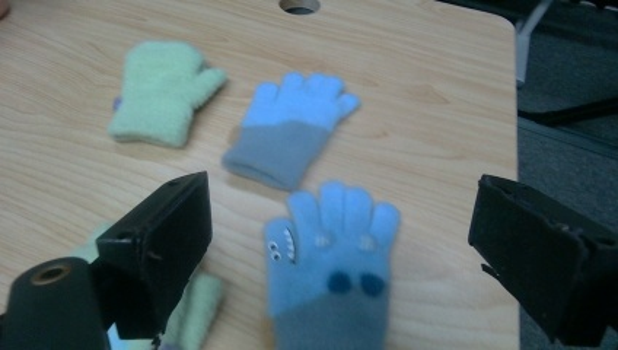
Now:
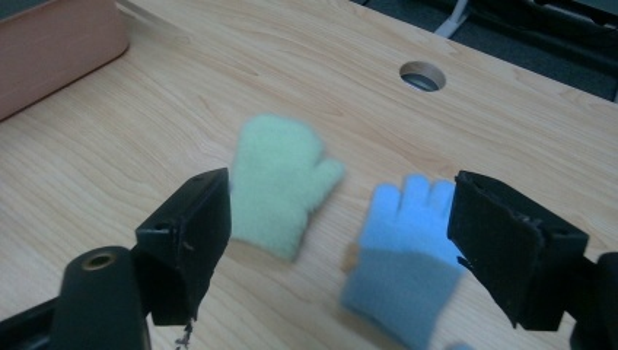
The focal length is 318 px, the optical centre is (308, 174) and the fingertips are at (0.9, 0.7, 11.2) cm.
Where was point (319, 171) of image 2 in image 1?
[202, 76]
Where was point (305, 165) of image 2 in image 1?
[188, 72]
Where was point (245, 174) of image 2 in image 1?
[133, 87]
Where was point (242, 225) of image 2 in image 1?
[131, 122]
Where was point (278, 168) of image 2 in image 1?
[163, 78]
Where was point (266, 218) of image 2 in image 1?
[152, 114]
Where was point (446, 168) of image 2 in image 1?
[320, 66]
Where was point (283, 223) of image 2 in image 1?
[169, 116]
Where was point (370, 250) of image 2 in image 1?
[252, 128]
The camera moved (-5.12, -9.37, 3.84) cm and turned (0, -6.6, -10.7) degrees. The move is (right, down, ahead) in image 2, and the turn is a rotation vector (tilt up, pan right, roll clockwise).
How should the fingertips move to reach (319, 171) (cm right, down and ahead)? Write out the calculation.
Match in image 1: (202, 76)
Lens distortion: small
With the camera's turn undone = (202, 76) rotated by (0, 6.6, 10.7) degrees = (260, 65)
Shift in y = 65 - 171 = -106 px
Pixels from centre = 65 - 174 = -109 px
Depth = (focal length · move down - pixels from centre · move ahead) / shift = (318 · (-9.37) - (-109) · 3.84) / (-106) = (-2979.66 - (-418.56)) / (-106) = -2561.1 / (-106) = 24.2 cm
Right of the camera = (x - centre x) · depth / focal length = (319 - 308) · 24.2 / 318 = 0.8 cm
Down from the camera = (y - centre y) · depth / focal length = (171 - 174) · 24.2 / 318 = -0.2 cm
Offset = (right, down, depth) - fingertips = (0.8, -0.2, 24.2) - (0.9, 0.7, 11.2) = (-0.1, -0.9, 13.0) cm
Between the fingers? no
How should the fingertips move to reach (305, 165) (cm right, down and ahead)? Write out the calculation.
Match in image 1: (188, 72)
Lens distortion: small
With the camera's turn undone = (188, 72) rotated by (0, 6.6, 10.7) degrees = (248, 59)
Shift in y = 59 - 165 = -106 px
Pixels from centre = 59 - 174 = -115 px
Depth = (focal length · move down - pixels from centre · move ahead) / shift = (318 · (-9.37) - (-115) · 3.84) / (-106) = (-2979.66 - (-441.6)) / (-106) = -2538.06 / (-106) = 23.9 cm
Right of the camera = (x - centre x) · depth / focal length = (305 - 308) · 23.9 / 318 = -0.2 cm
Down from the camera = (y - centre y) · depth / focal length = (165 - 174) · 23.9 / 318 = -0.7 cm
Offset = (right, down, depth) - fingertips = (-0.2, -0.7, 23.9) - (0.9, 0.7, 11.2) = (-1.1, -1.4, 12.7) cm
Between the fingers? no
